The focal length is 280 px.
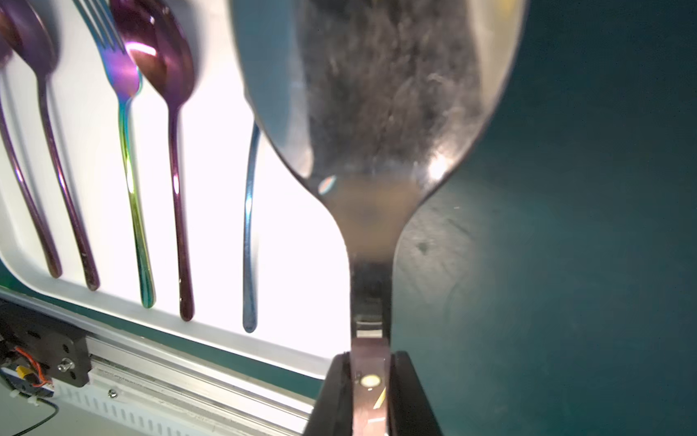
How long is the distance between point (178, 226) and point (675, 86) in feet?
0.926

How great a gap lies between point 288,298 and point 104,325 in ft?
0.605

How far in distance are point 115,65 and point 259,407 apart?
0.837ft

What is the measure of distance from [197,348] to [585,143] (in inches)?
11.71

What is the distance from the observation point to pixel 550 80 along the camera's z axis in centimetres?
12.7

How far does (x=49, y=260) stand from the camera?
23.4 cm

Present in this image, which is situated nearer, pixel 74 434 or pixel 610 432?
pixel 610 432

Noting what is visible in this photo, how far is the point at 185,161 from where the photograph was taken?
0.181 meters

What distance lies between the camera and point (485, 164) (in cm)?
14.4

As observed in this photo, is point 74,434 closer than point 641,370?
No

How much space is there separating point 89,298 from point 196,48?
0.216 meters

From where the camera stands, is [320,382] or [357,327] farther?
[320,382]

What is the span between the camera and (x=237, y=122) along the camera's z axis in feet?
0.542

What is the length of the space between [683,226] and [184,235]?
296 millimetres

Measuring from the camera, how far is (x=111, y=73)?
16.9 cm

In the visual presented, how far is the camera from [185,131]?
0.572 feet

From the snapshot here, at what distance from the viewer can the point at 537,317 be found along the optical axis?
16.5 centimetres

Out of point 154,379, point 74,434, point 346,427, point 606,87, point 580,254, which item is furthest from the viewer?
point 74,434

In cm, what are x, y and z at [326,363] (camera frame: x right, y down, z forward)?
(-1.6, 10.3, 20.9)

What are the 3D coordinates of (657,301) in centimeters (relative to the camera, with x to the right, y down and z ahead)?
(17.6, 4.4, 14.7)

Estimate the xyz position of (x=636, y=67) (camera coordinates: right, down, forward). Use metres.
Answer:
(0.130, -0.063, 0.118)

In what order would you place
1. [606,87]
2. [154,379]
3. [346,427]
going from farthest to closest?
1. [154,379]
2. [606,87]
3. [346,427]

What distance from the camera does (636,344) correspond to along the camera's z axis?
0.157 metres
